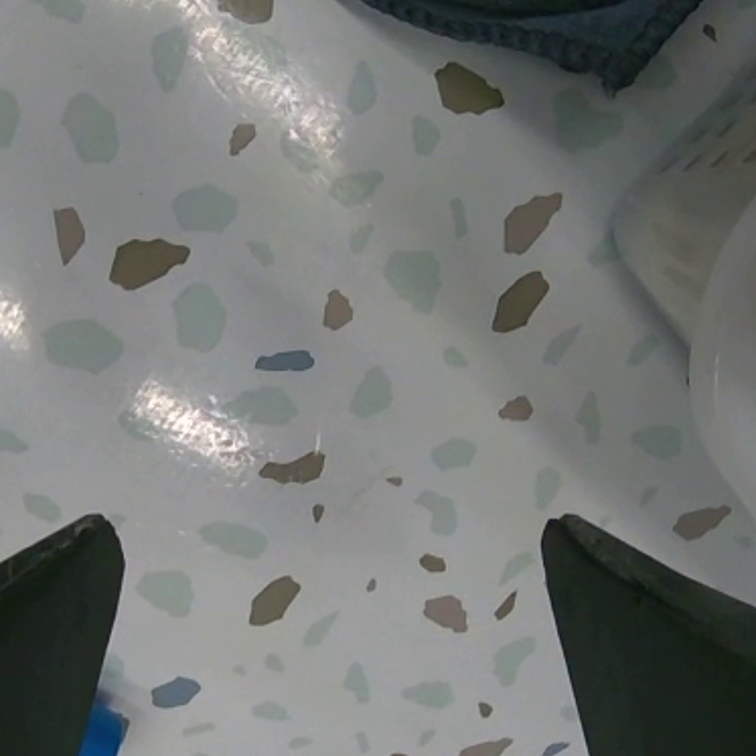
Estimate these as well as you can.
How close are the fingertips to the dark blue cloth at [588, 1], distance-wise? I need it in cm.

12.4 cm.

